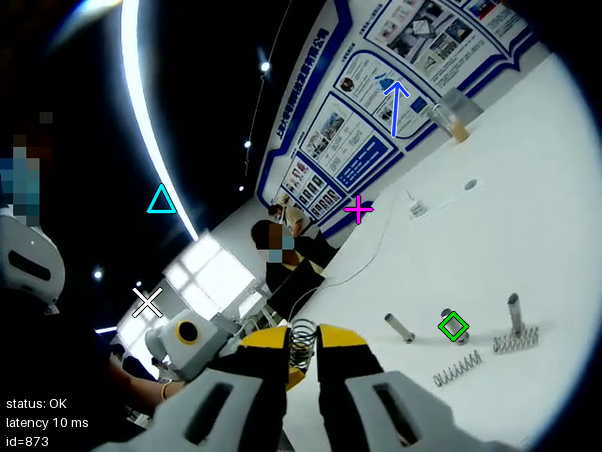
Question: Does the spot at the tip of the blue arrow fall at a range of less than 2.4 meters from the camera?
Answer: Yes.

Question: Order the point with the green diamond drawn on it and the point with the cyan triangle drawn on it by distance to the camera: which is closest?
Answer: point with the green diamond drawn on it

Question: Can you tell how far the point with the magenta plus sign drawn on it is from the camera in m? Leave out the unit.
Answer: 3.16

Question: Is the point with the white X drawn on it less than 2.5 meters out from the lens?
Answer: No.

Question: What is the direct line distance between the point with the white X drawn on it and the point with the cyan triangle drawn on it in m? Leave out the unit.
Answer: 2.85

